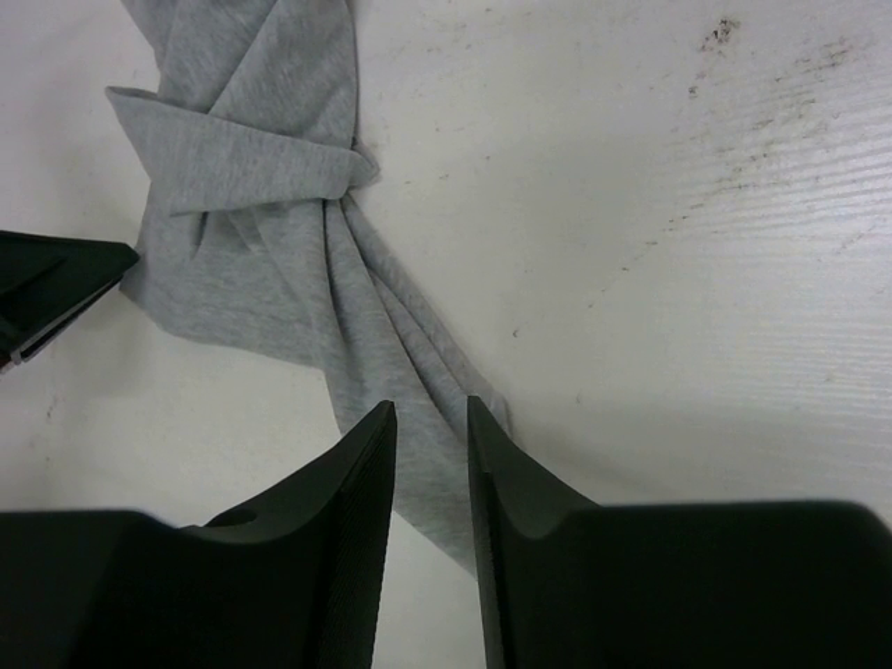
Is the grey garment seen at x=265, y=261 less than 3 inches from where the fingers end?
No
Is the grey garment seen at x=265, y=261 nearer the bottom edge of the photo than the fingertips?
No
